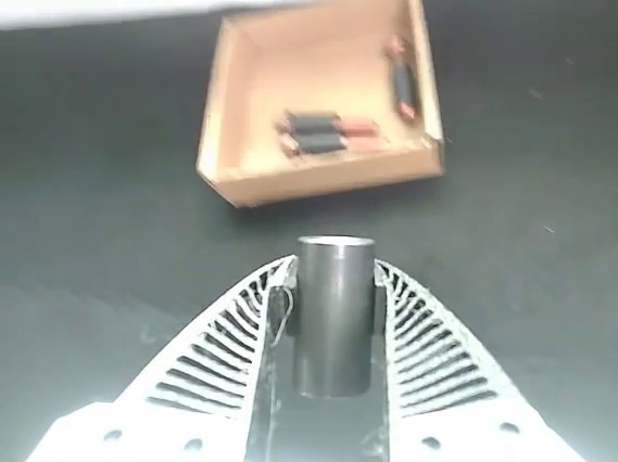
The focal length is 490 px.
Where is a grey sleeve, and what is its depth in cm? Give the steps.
Location: (335, 321)
Endpoints: (331, 397), (338, 236)
Size in the image = √((338 - 331)² + (397 - 236)²) = 161 px
True size ≈ 3.8 cm
Distance from the camera = focal length · true size / size in the image = 490 · 3.8 / 161 = 11.6 cm
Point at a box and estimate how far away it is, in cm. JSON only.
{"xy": [294, 62], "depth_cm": 43.4}
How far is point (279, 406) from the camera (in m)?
0.29
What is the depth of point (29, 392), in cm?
35.6
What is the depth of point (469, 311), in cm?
28.6
